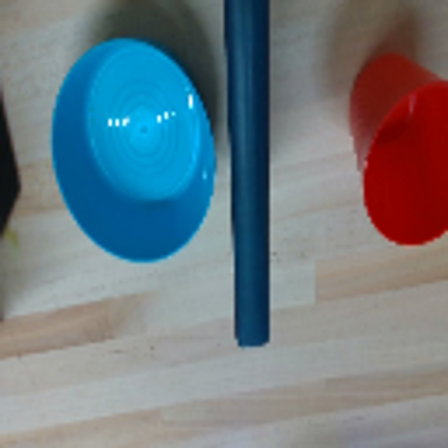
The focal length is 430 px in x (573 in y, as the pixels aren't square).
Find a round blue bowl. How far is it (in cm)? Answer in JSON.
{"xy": [134, 155], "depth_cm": 34.4}
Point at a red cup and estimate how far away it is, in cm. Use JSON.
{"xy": [404, 190], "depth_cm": 30.4}
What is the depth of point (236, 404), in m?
0.444
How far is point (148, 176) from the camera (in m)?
0.350
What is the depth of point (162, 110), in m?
0.331
